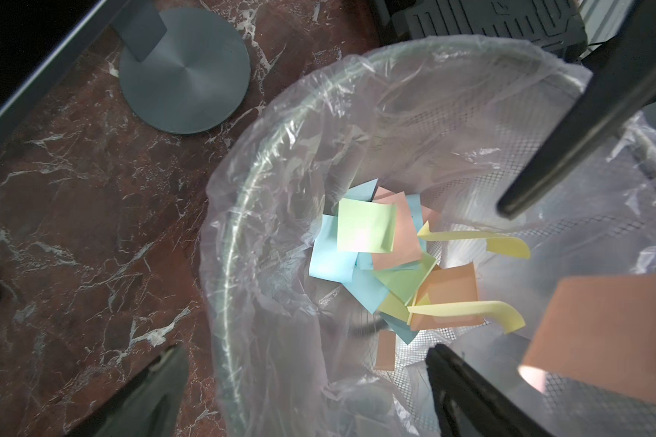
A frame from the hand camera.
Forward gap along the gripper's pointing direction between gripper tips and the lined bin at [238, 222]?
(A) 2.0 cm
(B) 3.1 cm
(B) 3.1 cm
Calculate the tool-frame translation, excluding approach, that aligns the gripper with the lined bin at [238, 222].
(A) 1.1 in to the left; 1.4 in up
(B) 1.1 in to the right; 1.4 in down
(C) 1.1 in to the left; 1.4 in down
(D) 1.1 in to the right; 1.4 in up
(A) 1.1 in to the left; 1.4 in up
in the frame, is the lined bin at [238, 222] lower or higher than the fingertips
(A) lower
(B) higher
(B) higher
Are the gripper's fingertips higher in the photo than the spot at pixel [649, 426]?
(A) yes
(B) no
(A) yes
